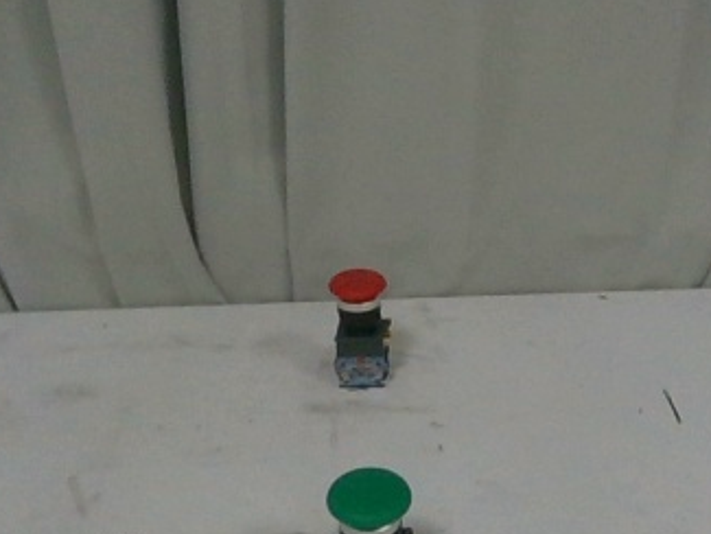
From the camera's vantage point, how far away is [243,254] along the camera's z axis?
0.68 meters

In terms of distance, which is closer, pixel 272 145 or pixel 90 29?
pixel 90 29

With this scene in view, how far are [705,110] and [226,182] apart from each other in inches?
13.51

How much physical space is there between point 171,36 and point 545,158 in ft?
0.89

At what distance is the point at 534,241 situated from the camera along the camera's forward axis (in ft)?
2.19

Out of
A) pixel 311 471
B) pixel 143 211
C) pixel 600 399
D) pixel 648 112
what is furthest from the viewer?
pixel 143 211

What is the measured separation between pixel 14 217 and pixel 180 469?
0.26 metres

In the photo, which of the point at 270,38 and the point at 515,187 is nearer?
the point at 270,38

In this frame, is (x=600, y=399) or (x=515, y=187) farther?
(x=515, y=187)

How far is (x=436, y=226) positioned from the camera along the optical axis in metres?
0.66

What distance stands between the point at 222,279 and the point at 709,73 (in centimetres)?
38.7

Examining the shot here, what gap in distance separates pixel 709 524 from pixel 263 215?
1.237 ft

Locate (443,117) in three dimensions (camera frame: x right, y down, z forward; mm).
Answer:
(61, -103, 613)

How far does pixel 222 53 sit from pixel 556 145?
238mm

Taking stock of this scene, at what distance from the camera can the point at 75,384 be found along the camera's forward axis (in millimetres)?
616

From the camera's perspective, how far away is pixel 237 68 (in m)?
0.60

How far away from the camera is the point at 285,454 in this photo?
52.9 centimetres

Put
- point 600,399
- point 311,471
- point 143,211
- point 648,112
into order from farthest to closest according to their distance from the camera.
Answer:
1. point 143,211
2. point 648,112
3. point 600,399
4. point 311,471

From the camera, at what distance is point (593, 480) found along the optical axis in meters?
0.49

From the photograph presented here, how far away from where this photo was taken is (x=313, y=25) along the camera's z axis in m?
0.58

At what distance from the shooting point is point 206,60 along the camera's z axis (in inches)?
23.34

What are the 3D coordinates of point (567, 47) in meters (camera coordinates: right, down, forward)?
(0.141, -0.145, 0.587)

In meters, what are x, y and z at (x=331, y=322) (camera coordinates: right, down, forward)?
(-0.018, 0.044, 0.674)
